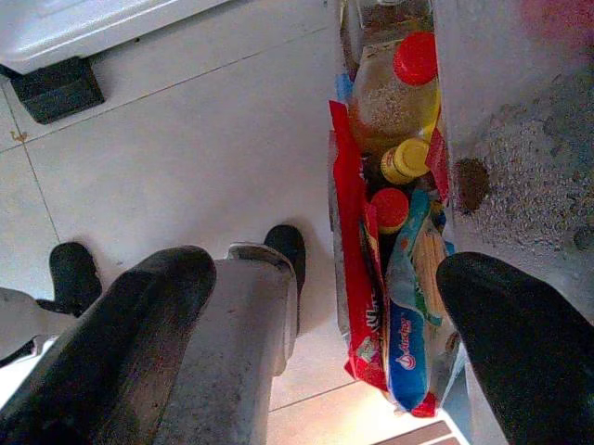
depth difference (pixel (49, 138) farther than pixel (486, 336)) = 561 millimetres
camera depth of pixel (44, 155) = 644 millimetres
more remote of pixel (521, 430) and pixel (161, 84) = Pixel (161, 84)
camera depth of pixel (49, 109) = 624 millimetres
